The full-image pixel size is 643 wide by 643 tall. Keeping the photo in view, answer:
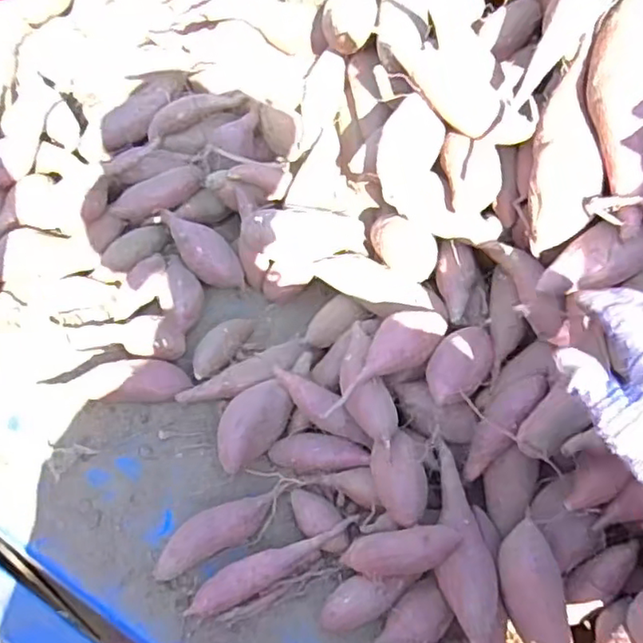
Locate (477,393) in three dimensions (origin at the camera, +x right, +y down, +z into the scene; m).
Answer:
(0.150, 0.070, 0.599)

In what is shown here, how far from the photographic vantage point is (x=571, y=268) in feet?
1.749

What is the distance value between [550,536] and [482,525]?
0.058 metres

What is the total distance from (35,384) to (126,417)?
10.7 cm

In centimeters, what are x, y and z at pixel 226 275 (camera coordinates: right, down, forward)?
(-11.5, -5.6, 75.4)

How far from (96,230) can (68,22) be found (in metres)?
0.589

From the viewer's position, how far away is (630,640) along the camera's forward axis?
1.612 feet

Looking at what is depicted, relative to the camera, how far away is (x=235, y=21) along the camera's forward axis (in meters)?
0.859

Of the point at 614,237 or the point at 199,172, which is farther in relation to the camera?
the point at 199,172

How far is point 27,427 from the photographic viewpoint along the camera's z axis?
0.641 meters

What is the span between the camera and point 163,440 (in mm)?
642

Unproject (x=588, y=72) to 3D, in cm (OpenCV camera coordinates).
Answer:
(23.0, -21.4, 53.6)

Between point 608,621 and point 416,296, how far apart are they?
335 millimetres

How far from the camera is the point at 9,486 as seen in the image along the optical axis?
23.86 inches

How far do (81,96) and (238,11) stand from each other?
12.95 inches

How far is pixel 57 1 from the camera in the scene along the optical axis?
3.780 feet

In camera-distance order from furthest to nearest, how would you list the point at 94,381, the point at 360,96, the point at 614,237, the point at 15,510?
the point at 360,96 → the point at 94,381 → the point at 15,510 → the point at 614,237

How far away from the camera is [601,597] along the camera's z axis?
1.730 ft

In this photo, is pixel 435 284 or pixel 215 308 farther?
pixel 215 308

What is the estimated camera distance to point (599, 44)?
0.530 m

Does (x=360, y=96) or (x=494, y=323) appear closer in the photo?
(x=494, y=323)

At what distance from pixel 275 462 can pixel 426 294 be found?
9.05 inches

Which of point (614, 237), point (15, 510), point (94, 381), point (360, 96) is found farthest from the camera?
point (360, 96)
